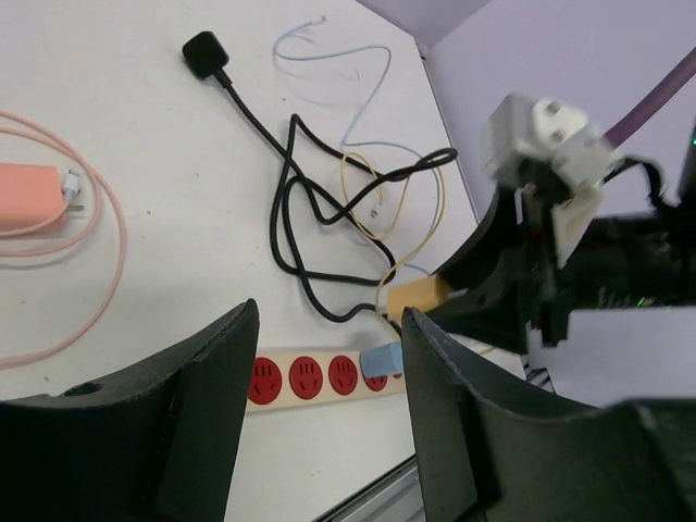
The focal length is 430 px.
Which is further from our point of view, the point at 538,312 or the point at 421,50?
the point at 421,50

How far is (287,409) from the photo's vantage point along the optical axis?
15.00 inches

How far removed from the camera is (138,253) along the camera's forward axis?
33.0 centimetres

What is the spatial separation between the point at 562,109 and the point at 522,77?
2.293 feet

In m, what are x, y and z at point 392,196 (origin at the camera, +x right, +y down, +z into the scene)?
(0.065, -0.097, 0.613)

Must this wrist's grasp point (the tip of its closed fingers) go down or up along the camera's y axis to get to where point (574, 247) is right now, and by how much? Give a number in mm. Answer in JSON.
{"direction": "up", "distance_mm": 26}

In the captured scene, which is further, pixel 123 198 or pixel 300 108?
pixel 300 108

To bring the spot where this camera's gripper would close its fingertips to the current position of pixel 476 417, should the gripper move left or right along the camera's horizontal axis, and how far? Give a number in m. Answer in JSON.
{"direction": "right", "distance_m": 0.026}

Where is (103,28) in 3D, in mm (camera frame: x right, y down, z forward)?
(-213, -206, 368)

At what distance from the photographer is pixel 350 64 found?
649 millimetres

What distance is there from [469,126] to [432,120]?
0.402 ft

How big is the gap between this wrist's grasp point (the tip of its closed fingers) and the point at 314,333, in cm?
28.7

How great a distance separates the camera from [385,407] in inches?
18.48

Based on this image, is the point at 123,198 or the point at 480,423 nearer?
the point at 480,423

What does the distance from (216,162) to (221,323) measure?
12.73 inches

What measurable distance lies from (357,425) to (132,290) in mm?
252

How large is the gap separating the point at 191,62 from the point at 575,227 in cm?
37.9

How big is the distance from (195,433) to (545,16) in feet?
3.022

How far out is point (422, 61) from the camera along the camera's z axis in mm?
877

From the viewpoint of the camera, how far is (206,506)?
0.097m

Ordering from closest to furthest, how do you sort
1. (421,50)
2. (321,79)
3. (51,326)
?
(51,326) < (321,79) < (421,50)

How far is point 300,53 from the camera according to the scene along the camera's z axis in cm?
56.4

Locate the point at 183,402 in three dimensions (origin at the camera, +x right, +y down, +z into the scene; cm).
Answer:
(-3.2, 2.7, 8.3)

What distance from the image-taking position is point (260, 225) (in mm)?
424

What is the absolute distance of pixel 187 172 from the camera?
0.384m

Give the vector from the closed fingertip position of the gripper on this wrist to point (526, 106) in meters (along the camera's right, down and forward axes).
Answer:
(0.091, -0.092, 0.049)

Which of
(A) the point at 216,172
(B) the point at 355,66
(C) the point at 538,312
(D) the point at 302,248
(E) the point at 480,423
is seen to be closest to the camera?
(E) the point at 480,423
